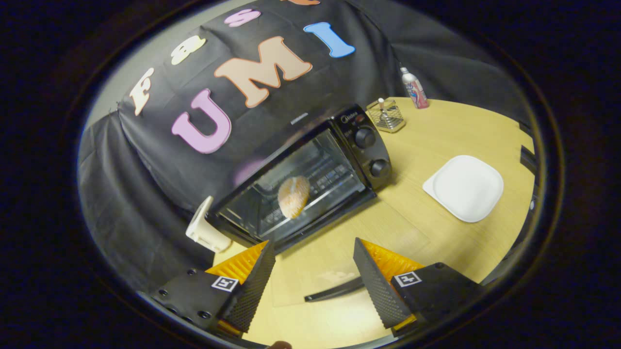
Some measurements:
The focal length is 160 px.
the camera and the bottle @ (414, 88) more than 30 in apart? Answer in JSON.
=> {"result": false}
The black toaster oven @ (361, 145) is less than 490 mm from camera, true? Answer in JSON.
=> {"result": true}
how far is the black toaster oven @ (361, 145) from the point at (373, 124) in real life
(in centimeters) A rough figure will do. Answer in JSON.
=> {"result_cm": 5}
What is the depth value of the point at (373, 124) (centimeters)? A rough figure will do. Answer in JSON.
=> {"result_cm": 23}
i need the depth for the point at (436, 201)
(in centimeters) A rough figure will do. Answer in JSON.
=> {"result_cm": 22}
